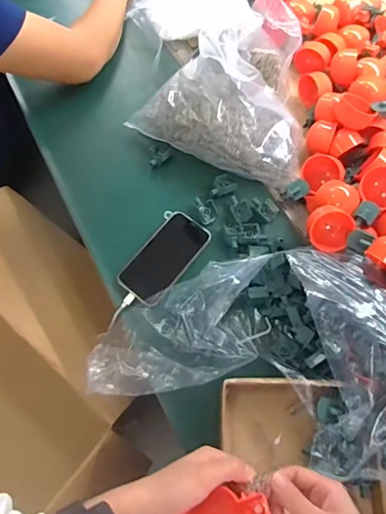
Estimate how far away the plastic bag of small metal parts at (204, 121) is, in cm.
75.7
